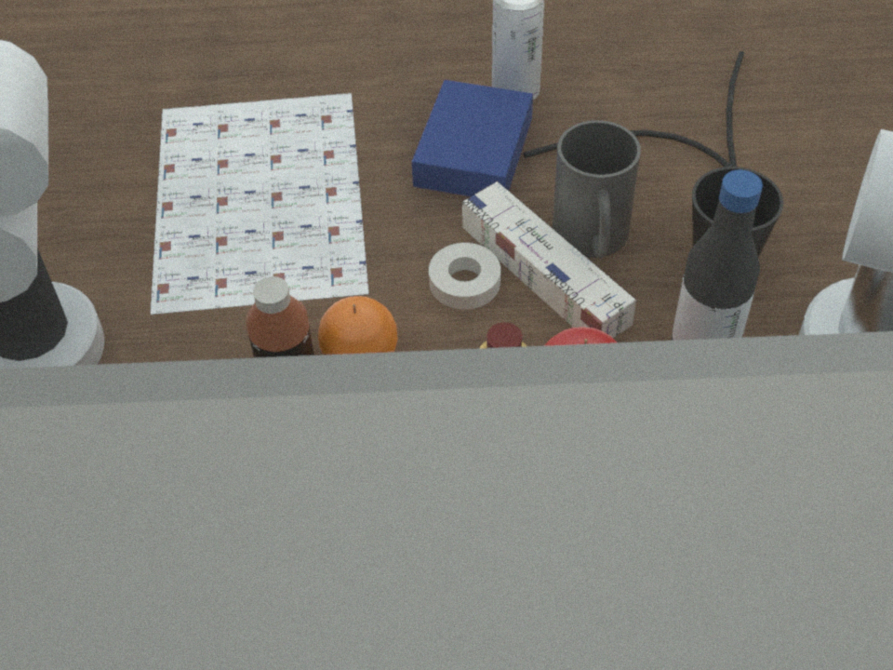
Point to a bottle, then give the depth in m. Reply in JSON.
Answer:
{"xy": [722, 266], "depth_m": 0.987}

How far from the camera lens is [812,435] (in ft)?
1.73

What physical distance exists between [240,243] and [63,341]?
20.8cm

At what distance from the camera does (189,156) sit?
1310 mm

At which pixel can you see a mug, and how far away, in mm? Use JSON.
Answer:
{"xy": [592, 195], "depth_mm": 1142}

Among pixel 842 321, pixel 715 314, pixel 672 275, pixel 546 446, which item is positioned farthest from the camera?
pixel 672 275

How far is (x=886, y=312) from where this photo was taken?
1.02 metres

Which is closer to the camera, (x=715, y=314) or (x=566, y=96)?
(x=715, y=314)

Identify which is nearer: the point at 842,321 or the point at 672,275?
the point at 842,321

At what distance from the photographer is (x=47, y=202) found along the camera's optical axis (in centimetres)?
127.2

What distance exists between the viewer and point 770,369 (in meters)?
0.49

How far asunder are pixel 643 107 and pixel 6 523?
3.119ft

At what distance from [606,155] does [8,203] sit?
564mm

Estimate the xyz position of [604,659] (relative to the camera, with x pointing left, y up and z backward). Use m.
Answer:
(-0.091, -0.187, -0.705)

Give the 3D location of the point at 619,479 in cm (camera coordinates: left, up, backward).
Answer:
(-7.8, -6.5, -55.1)

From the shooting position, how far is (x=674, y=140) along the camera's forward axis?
131.1 centimetres

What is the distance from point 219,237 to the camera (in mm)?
1235

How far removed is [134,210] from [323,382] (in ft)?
2.71

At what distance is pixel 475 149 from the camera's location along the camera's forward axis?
1.26m
